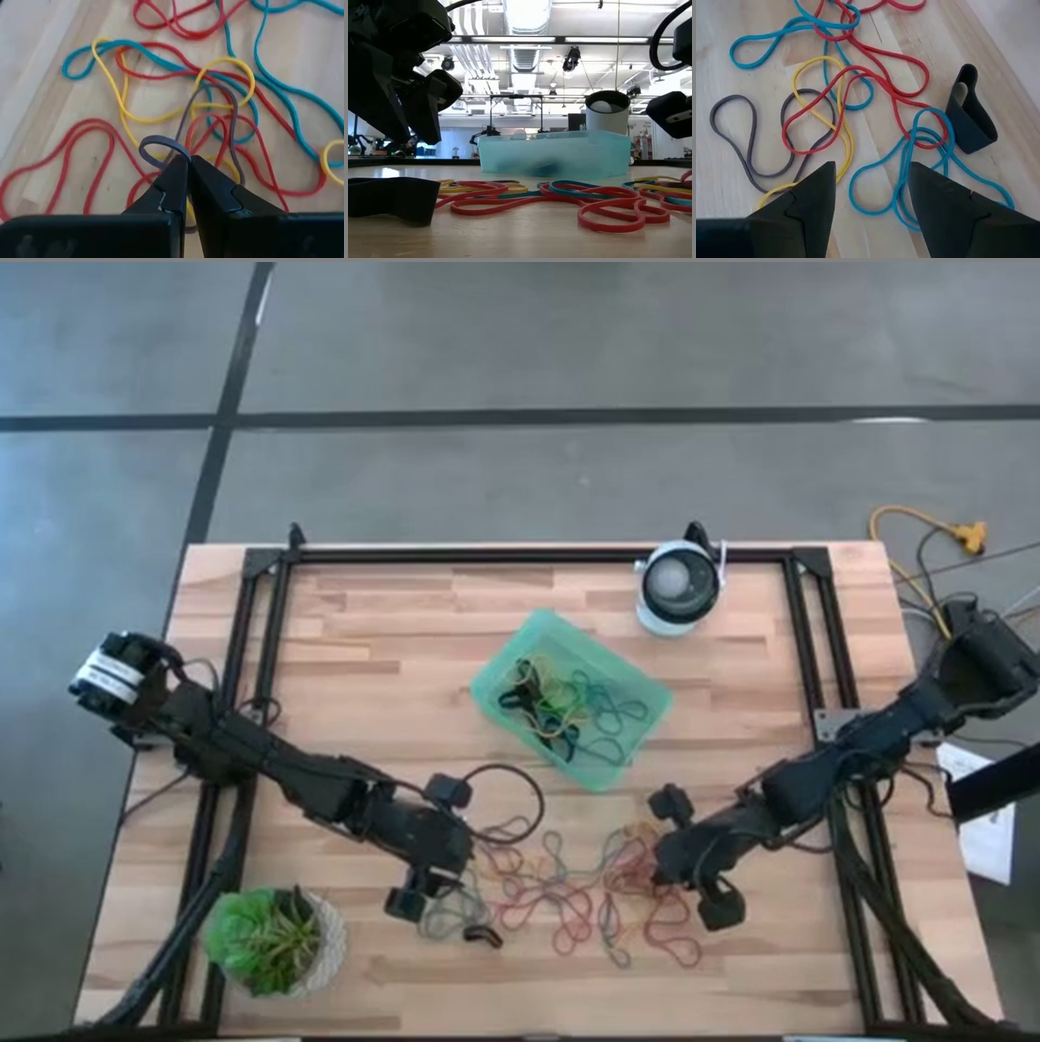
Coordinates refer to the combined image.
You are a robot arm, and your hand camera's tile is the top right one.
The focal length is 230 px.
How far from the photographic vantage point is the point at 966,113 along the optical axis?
14.9 cm

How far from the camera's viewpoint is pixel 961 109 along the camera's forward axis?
0.150 meters

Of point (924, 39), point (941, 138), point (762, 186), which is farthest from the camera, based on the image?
point (924, 39)

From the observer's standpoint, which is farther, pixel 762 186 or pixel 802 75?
pixel 802 75

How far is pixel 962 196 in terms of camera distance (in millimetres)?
73

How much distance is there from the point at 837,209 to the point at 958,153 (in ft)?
0.291

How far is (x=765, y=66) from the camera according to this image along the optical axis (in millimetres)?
166

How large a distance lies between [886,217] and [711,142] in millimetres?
123

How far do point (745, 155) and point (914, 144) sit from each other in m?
0.111

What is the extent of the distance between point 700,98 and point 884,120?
129mm

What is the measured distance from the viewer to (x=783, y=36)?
175 mm

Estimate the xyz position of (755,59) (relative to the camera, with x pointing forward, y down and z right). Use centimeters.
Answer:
(16.7, -5.2, -8.3)

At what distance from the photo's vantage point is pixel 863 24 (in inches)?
7.32

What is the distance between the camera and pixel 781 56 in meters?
0.170

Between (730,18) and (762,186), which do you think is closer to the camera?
(762,186)

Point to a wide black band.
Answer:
[973,107]

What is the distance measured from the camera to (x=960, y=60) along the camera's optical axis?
18.5cm

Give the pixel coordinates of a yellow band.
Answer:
(848,143)

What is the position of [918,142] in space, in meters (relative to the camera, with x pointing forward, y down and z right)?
(0.158, 0.009, 0.033)
